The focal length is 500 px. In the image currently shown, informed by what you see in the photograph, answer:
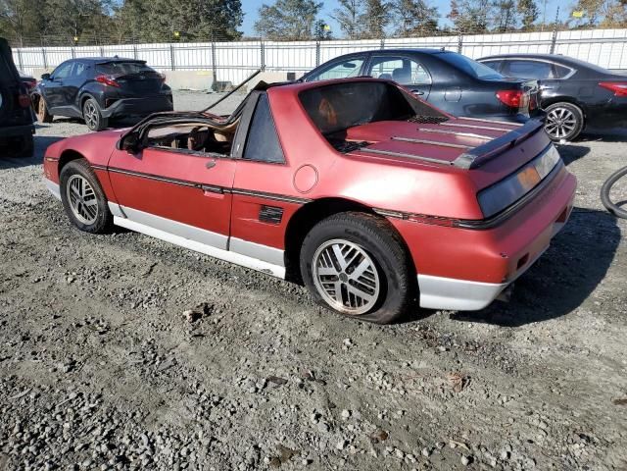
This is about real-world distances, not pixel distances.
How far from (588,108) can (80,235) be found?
7.93 m

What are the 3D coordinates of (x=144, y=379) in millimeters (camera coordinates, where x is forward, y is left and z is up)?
(2656, 902, -766)

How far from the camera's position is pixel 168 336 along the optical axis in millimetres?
3070

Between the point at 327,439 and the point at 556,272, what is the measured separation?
93.8 inches

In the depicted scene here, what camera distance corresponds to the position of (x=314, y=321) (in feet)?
10.5

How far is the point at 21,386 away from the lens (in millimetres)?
2615

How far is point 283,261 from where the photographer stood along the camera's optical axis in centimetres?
333

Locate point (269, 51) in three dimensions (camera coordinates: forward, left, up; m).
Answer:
(23.08, 2.02, 8.52)

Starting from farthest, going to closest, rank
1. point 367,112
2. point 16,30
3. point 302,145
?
point 16,30 → point 367,112 → point 302,145

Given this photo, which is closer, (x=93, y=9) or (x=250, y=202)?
(x=250, y=202)

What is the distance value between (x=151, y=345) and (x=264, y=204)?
1105 mm

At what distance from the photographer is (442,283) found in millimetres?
2740

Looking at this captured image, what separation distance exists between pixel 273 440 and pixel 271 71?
22422 mm

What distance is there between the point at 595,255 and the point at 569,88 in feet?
17.7

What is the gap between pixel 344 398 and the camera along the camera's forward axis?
2.47 meters

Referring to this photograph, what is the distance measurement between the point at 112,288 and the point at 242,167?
1.39 metres

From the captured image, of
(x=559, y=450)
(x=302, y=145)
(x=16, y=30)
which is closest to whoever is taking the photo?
(x=559, y=450)

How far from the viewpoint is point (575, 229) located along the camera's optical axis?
4.59m

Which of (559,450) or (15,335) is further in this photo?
(15,335)

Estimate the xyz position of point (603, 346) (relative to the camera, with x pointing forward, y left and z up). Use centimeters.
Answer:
(282, -165, -63)

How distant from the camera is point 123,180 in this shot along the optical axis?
162 inches

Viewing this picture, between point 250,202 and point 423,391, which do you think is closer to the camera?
point 423,391

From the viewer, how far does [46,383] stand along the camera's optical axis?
104 inches
